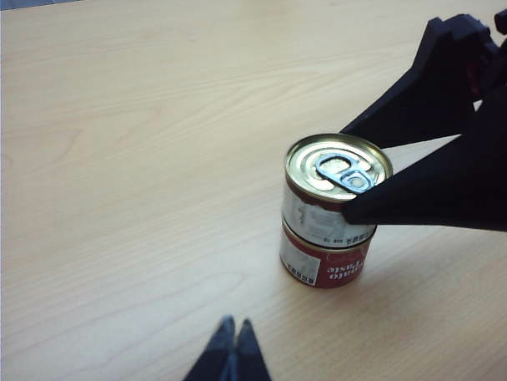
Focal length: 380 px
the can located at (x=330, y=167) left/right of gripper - Right
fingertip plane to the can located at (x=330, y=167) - 104 millimeters
